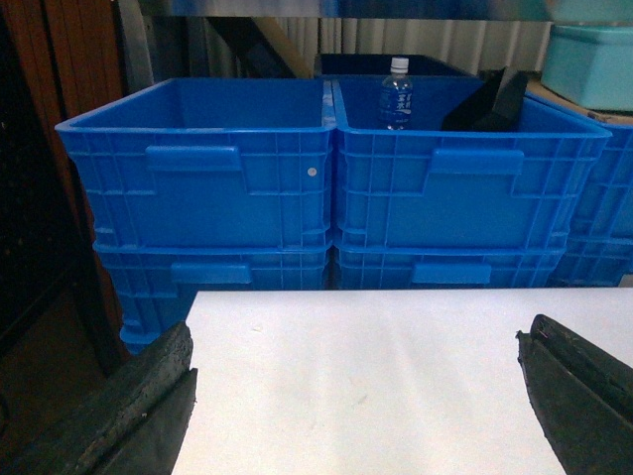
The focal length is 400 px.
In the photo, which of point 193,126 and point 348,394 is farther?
point 193,126

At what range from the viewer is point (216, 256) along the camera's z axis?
51.9cm

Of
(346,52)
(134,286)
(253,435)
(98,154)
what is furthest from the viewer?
(346,52)

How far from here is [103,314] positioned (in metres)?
1.060

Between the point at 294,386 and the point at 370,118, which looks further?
the point at 370,118

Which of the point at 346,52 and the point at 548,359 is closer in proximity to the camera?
the point at 548,359

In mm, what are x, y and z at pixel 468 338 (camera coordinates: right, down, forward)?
(173, 116, 449)

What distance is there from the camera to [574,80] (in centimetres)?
59.4

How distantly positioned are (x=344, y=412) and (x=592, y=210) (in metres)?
0.432

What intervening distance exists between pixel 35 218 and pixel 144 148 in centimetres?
57.4

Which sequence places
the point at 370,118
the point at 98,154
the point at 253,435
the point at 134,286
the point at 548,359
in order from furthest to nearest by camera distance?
the point at 370,118
the point at 134,286
the point at 98,154
the point at 253,435
the point at 548,359

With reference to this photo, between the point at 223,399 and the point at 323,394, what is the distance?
9.6cm

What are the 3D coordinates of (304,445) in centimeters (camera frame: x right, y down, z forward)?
(-1.1, 17.8, 33.7)

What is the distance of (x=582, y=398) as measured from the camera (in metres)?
0.080

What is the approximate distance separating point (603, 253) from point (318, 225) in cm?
40.9

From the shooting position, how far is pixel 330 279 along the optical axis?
22.64 inches

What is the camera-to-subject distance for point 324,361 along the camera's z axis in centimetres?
42.2

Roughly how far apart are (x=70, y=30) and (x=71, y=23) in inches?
0.50

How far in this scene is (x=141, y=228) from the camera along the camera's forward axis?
1.653 ft

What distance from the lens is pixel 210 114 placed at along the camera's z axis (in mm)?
819

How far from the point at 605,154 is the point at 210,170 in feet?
1.584

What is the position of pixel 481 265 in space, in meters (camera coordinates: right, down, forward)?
(0.218, 0.037, 0.523)

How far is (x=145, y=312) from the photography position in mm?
570
